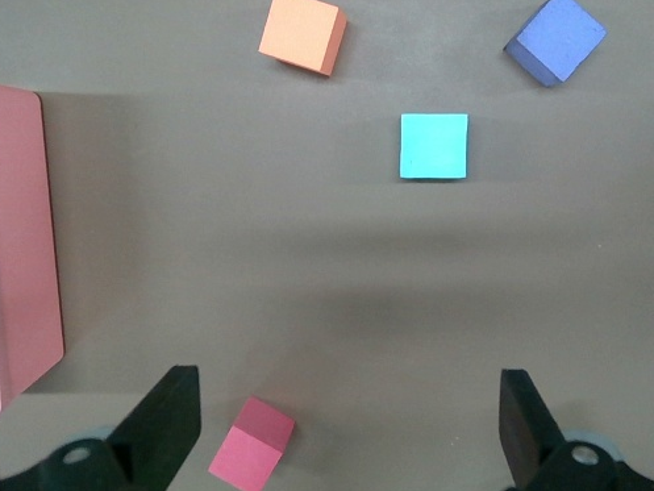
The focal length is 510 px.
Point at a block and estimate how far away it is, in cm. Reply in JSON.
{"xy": [559, 36], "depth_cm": 45.2}
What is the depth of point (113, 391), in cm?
57.3
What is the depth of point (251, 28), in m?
0.52
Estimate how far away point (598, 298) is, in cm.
54.1
